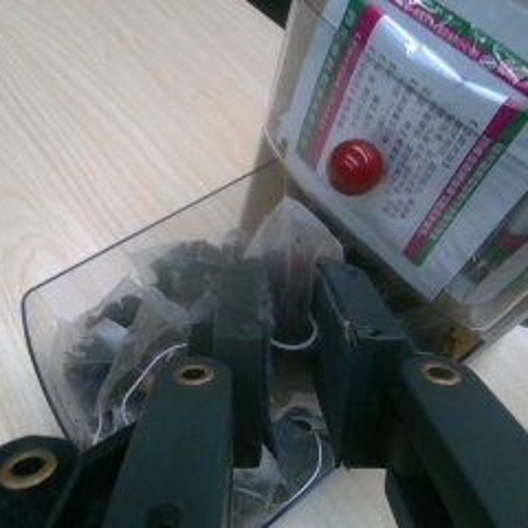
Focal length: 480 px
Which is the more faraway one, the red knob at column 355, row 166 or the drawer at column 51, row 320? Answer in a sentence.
The drawer, it's more distant.
